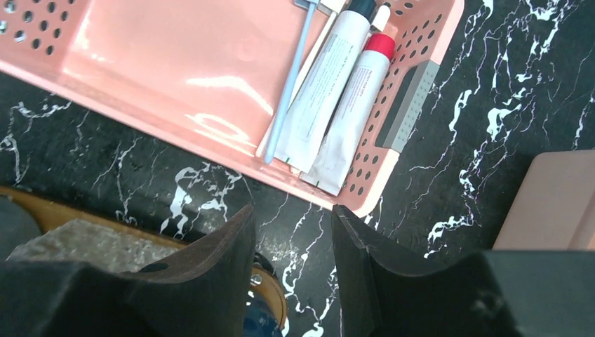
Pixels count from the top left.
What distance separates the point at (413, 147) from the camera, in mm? 342 mm
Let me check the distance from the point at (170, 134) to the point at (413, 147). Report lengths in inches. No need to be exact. 10 in
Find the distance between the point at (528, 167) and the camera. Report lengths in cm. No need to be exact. 38 cm
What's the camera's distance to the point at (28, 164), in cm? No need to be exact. 27 cm
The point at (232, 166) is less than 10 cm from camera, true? no
